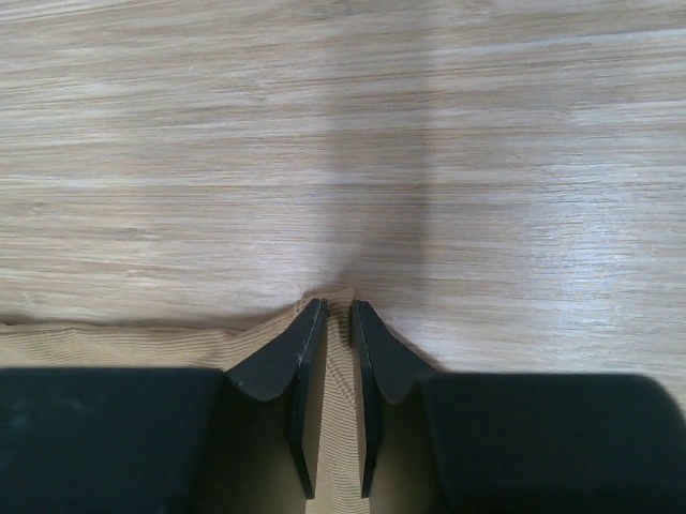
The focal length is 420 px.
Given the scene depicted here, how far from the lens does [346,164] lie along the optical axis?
0.14 metres

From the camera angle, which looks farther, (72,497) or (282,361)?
(282,361)

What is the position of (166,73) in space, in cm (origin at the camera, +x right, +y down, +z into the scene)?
(-6.1, -6.3, 14.4)

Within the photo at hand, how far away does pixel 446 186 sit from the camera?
0.13m

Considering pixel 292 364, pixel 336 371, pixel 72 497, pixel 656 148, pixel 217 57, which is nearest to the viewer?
pixel 72 497

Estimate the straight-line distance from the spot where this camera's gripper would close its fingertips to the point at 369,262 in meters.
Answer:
0.02

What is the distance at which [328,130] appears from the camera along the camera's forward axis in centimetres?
13.7

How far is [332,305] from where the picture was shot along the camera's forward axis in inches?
6.24

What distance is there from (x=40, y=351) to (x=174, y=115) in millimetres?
145

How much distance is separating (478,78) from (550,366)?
0.10 metres

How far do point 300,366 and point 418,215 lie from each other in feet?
0.24

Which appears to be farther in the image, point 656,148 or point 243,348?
point 243,348

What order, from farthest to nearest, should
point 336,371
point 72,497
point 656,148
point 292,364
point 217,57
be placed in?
point 336,371 > point 217,57 > point 656,148 > point 292,364 > point 72,497

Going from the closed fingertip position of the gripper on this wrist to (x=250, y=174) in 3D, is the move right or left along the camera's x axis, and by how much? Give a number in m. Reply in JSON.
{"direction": "left", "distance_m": 0.031}

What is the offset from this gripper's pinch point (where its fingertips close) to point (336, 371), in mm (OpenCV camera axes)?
(-1, 28, 17)

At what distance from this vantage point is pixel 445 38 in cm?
11.9

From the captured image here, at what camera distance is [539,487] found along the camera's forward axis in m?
0.03

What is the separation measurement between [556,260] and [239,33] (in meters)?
0.12

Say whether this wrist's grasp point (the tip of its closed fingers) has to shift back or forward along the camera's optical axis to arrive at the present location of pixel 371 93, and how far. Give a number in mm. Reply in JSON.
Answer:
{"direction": "back", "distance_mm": 20}

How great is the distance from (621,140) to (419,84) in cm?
5.9

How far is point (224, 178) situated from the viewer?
0.500 ft

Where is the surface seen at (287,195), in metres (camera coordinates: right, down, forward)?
(-0.020, -0.022, 0.149)

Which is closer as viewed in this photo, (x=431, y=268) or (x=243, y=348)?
(x=431, y=268)

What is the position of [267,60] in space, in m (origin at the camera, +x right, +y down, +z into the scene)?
(-0.025, -0.063, 0.134)

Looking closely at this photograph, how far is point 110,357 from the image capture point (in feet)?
0.64

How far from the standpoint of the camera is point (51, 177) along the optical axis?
6.76 inches

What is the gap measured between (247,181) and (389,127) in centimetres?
5.4
